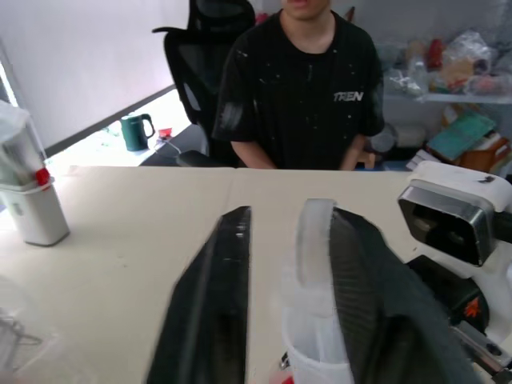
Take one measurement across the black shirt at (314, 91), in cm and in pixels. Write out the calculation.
Physical span ≈ 45.3 cm
Edges: (220, 91), (382, 91)
Span in pixels = 382 - 220 = 162 px
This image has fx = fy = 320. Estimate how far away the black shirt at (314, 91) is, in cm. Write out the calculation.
Distance from the camera = focal length * physical span / span in pixels = 320 * 45.3 / 162 = 89.5 cm
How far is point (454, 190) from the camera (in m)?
0.151
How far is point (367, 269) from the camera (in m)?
0.068
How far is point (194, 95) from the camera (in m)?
1.128
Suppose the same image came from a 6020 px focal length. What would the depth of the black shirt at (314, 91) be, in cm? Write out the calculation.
Distance from the camera = focal length * physical span / span in pixels = 6020 * 45.3 / 162 = 1683.4 cm
